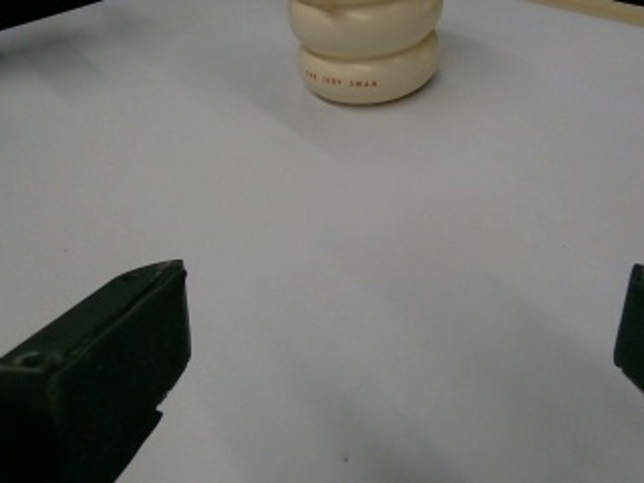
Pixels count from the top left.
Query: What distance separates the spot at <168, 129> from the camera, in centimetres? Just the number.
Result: 32.0
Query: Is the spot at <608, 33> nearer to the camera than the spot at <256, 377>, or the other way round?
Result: spot at <256, 377>
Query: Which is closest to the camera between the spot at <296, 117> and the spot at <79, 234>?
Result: spot at <79, 234>
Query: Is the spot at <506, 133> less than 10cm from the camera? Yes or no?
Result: No
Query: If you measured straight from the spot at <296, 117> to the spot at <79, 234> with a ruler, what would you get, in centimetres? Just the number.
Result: 15.1
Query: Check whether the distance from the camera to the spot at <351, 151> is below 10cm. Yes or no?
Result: No
